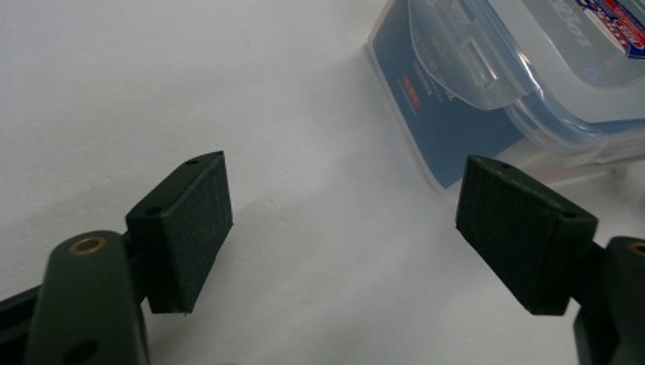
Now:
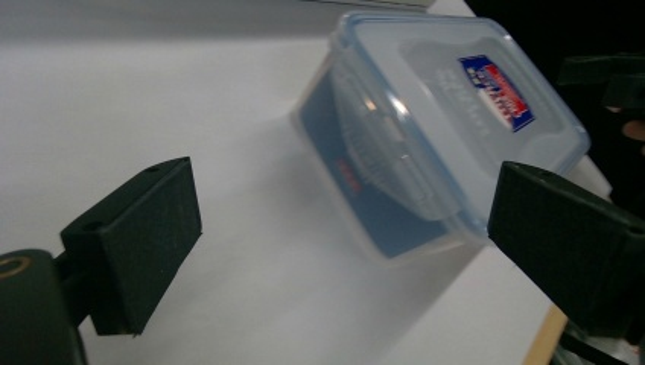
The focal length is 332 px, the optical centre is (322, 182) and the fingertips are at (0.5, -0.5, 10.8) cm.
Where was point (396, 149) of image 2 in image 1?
[461, 35]
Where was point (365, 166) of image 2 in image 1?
[430, 72]
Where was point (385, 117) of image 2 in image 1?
[453, 3]
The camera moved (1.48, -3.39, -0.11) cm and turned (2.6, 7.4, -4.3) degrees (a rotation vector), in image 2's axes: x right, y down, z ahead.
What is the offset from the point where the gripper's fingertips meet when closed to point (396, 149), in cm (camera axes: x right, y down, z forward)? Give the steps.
In image 1: (461, 35)
Lens distortion: small
With the camera's turn undone = (461, 35) rotated by (-2.6, -7.4, 4.3) degrees = (420, 67)
Parallax in y = 67 - 149 = -82 px
Pixels from centre = 67 - 182 = -115 px
Depth = (focal length × move down - pixels from centre × move ahead) / parallax = (332 × (-3.39) - (-115) × (-0.11)) / (-82) = (-1125.48 - 12.65) / (-82) = -1138.13 / (-82) = 13.9 cm
Right of the camera = (x - centre x) × depth / focal length = (396 - 322) × 13.9 / 332 = 3.1 cm
Down from the camera = (y - centre y) × depth / focal length = (149 - 182) × 13.9 / 332 = -1.4 cm
Offset = (right, down, depth) - fingertips = (3.1, -1.4, 13.9) - (0.5, -0.5, 10.8) = (2.6, -0.9, 3.1) cm
Between the fingers? no
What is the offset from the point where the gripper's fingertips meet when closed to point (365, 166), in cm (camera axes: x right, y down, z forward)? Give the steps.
In image 1: (430, 72)
Lens distortion: small
With the camera's turn undone = (430, 72) rotated by (-2.6, -7.4, 4.3) degrees = (390, 98)
Parallax in y = 98 - 166 = -68 px
Pixels from centre = 98 - 182 = -84 px
Depth = (focal length × move down - pixels from centre × move ahead) / parallax = (332 × (-3.39) - (-84) × (-0.11)) / (-68) = (-1125.48 - 9.24) / (-68) = -1134.72 / (-68) = 16.7 cm
Right of the camera = (x - centre x) × depth / focal length = (365 - 322) × 16.7 / 332 = 2.2 cm
Down from the camera = (y - centre y) × depth / focal length = (166 - 182) × 16.7 / 332 = -0.8 cm
Offset = (right, down, depth) - fingertips = (2.2, -0.8, 16.7) - (0.5, -0.5, 10.8) = (1.7, -0.3, 5.9) cm
Between the fingers? no
